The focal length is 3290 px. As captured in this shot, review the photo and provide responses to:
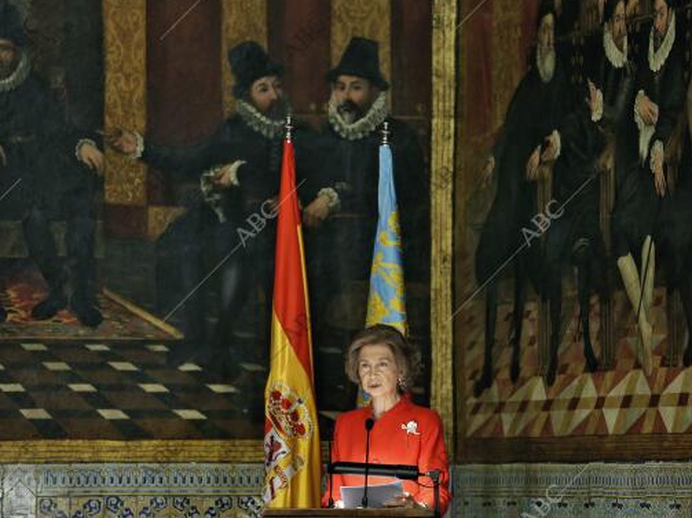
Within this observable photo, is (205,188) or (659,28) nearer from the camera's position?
(659,28)

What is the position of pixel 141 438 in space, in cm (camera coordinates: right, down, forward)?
(-127, 112, 2039)

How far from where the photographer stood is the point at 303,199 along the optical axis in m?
21.4

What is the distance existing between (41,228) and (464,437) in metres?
2.97

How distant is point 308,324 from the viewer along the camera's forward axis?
20425mm

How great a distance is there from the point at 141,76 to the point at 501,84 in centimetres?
238

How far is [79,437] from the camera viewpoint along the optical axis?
2025 cm

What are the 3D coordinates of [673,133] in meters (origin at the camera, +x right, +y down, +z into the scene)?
(1.67, -0.64, 16.75)

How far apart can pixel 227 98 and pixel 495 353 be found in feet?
8.78

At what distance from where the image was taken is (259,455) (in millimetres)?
20648

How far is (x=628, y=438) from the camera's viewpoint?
1704 cm

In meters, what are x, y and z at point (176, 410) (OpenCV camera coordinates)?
(-1.06, 0.95, 20.64)

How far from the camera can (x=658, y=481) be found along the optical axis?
16459 mm

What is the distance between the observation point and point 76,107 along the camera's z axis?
68.7 ft

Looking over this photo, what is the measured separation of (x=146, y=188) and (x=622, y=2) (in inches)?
167

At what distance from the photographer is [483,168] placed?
20.7 metres

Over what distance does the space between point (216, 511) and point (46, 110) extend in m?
2.78

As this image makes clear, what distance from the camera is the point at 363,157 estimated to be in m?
21.5

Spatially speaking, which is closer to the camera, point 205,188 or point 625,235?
point 625,235

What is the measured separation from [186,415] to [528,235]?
2628mm
